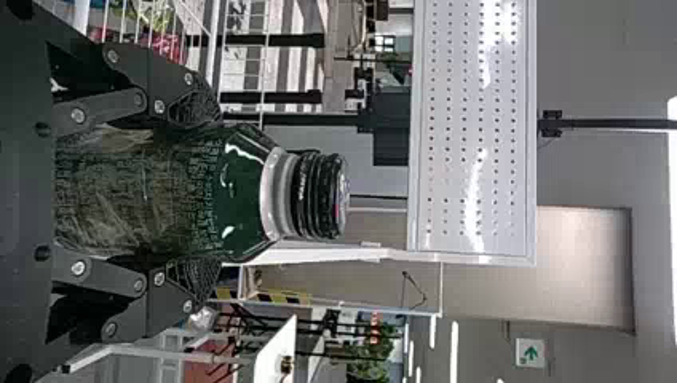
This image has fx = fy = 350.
> Say whether point column 457, row 75 is located less than 20 cm from the camera that shot this.
a. No
b. Yes
a. No
> does point column 476, row 64 sit further than 100 cm away from the lens
a. Yes
b. No
b. No
> Give an estimate of the distance between point column 607, row 219 and point column 460, row 302.
a. 209 cm
b. 101 cm
c. 430 cm
d. 49 cm
b. 101 cm
> distance camera point column 460, row 302
a. 209 cm
b. 391 cm
a. 209 cm
> Of point column 607, row 219 and point column 500, row 192, which is a longer way from the camera?
a. point column 607, row 219
b. point column 500, row 192
a. point column 607, row 219
